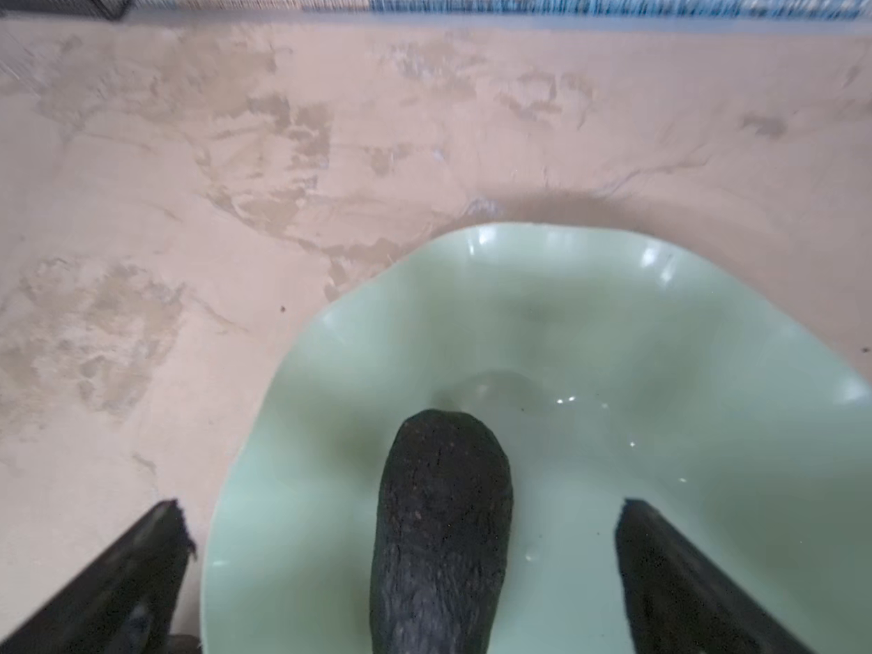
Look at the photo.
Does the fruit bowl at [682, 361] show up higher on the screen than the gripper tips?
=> Yep.
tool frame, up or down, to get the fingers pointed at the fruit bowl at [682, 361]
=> Down.
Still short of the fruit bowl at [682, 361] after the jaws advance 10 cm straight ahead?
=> Nope.
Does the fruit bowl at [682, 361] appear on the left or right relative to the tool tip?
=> right
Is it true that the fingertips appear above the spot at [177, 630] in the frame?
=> Yep.
